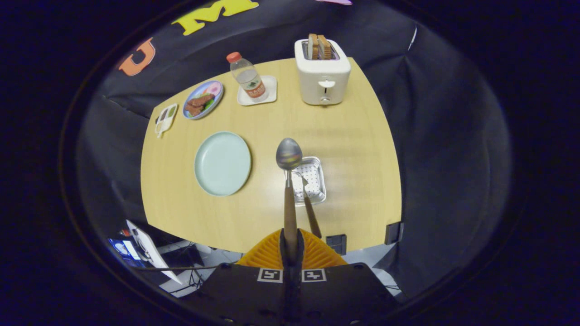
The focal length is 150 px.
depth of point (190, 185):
41.0cm
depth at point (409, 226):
40.2cm
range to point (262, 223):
36.2cm
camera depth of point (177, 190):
41.6cm
